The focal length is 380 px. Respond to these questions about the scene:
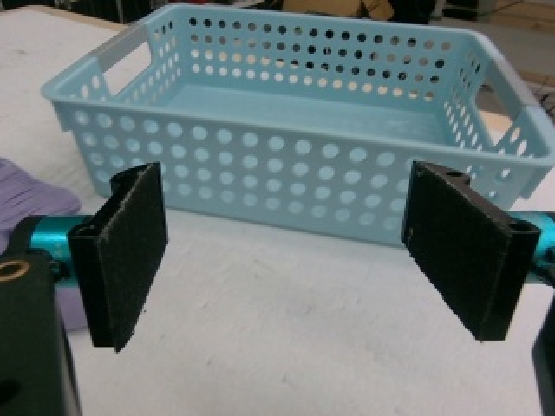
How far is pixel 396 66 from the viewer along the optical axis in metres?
0.360

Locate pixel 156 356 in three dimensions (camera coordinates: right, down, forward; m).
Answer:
(-0.060, 0.074, 0.185)

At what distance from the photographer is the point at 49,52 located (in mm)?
472

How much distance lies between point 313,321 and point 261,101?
0.835 feet

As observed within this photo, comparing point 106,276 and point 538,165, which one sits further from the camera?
point 538,165

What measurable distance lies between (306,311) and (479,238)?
142 millimetres

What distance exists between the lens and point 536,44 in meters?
1.488

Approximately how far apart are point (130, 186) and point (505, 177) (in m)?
0.189

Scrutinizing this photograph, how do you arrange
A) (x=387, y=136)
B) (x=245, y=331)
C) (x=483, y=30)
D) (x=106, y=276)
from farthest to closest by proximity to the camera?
(x=483, y=30) → (x=387, y=136) → (x=245, y=331) → (x=106, y=276)

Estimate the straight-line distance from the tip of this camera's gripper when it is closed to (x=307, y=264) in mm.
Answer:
127

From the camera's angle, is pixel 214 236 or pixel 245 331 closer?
pixel 245 331

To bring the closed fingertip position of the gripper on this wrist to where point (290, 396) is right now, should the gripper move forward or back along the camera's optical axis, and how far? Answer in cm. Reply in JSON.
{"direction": "forward", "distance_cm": 6.3}

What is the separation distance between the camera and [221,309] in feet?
0.680

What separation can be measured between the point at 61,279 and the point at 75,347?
0.135 m

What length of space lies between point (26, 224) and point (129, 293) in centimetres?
2.8

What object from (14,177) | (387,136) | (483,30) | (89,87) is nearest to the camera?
(14,177)

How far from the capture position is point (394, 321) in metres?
0.209

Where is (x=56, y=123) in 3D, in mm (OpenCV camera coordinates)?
(-208, -79, 340)

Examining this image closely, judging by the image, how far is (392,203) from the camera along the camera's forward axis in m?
0.228

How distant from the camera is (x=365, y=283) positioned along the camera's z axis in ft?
0.746

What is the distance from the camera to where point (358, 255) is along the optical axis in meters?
0.244

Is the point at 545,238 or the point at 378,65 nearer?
the point at 545,238

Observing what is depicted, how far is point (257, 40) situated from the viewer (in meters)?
0.374

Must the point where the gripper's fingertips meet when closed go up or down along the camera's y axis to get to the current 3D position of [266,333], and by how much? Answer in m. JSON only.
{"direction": "down", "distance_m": 0.060}

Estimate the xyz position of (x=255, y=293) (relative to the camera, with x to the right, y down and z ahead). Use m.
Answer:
(-0.013, 0.049, 0.217)

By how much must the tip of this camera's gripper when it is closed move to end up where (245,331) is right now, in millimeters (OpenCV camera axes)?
(-19, 59, 86)

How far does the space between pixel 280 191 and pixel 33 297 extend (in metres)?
0.183
